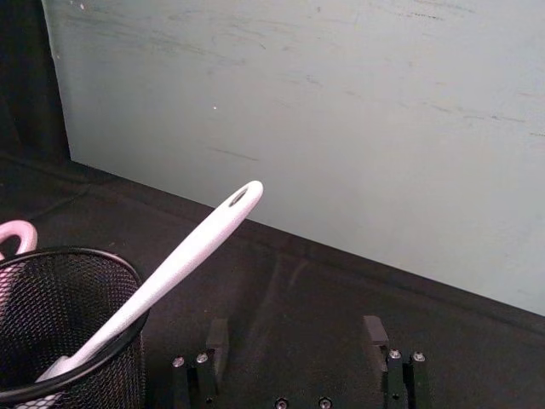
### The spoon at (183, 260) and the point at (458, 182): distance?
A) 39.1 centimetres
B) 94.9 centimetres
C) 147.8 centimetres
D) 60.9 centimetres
D

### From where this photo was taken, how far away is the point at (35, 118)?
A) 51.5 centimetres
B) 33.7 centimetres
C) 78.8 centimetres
C

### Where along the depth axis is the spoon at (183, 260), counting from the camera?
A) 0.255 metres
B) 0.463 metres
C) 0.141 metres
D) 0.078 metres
C

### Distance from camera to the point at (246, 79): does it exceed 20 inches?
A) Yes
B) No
A

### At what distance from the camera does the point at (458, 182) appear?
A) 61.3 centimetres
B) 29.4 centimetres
A

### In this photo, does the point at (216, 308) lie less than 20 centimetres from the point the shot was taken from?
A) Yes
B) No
B

